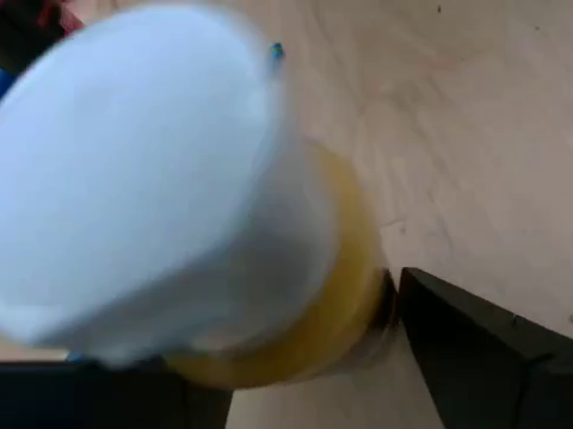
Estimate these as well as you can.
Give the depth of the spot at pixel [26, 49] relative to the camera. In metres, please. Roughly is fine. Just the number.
0.13
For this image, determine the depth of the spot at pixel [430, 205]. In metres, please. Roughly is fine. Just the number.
0.12
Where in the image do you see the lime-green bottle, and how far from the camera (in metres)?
Not in the image.
